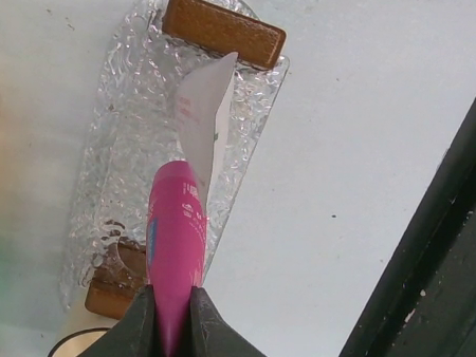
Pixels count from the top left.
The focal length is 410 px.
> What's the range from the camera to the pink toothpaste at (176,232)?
It's roughly 15.5cm from the lens.
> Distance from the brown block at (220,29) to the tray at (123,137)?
approx 12.1cm
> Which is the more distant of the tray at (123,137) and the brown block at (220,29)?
I think the tray.
